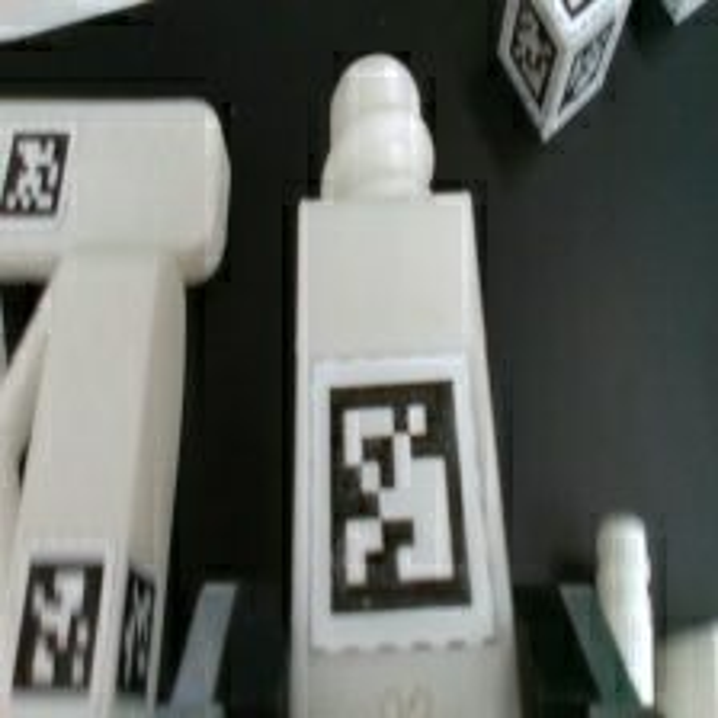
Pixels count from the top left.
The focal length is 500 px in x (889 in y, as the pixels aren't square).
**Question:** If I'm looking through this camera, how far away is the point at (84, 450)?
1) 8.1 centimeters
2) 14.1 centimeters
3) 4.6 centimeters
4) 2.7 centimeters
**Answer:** 2

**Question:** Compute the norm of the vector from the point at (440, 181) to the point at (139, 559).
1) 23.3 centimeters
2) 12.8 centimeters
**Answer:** 2

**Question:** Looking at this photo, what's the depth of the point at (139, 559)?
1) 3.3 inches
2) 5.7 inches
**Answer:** 2

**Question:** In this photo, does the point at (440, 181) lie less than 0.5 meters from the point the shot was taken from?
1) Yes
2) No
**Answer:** 1

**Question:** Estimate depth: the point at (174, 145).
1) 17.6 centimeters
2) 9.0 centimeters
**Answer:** 1

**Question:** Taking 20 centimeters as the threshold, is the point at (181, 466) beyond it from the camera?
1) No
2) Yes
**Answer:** 1

